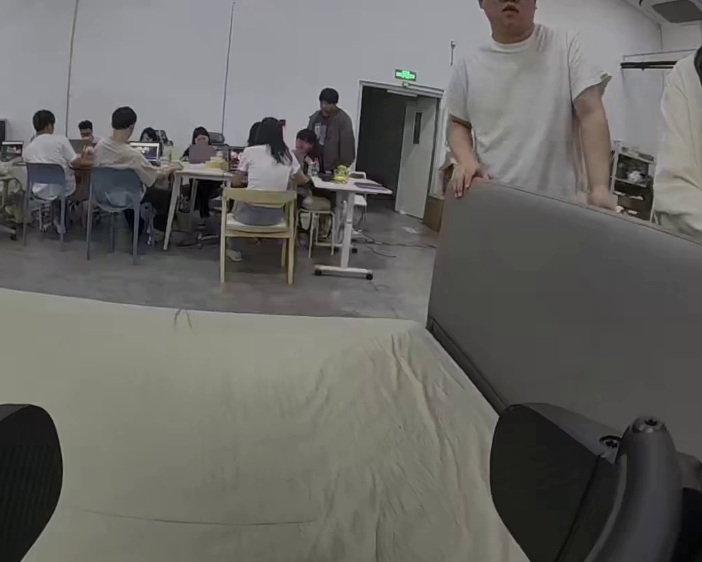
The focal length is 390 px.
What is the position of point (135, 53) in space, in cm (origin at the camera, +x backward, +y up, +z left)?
(-430.6, 327.3, 302.8)

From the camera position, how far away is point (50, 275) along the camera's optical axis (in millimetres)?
2283

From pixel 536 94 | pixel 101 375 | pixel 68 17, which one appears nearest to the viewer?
pixel 101 375

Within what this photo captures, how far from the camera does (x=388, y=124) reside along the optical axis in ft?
21.572

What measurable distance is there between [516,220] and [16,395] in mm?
1204

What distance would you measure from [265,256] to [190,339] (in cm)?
260.6

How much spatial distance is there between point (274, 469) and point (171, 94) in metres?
5.597

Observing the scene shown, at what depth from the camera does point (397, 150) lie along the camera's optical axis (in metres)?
6.796

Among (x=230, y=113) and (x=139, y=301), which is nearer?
(x=139, y=301)

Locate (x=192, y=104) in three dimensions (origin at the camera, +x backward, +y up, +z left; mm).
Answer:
(-4841, 2536, 2233)

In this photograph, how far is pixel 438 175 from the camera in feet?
20.524

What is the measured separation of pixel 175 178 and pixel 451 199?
2.699 m

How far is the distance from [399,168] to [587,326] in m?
6.671

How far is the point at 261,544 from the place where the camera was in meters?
0.494

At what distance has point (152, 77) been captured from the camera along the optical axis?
451.6 cm

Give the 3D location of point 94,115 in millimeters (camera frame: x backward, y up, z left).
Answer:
(-4458, 2414, 3744)

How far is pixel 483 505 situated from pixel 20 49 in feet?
23.754

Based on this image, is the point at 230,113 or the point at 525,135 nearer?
the point at 525,135

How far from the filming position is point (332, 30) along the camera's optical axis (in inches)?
193.38

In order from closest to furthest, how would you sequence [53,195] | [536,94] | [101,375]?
[101,375] → [536,94] → [53,195]

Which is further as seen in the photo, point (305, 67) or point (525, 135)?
point (305, 67)

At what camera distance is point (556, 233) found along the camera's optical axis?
0.751 m

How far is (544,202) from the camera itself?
78.4 cm
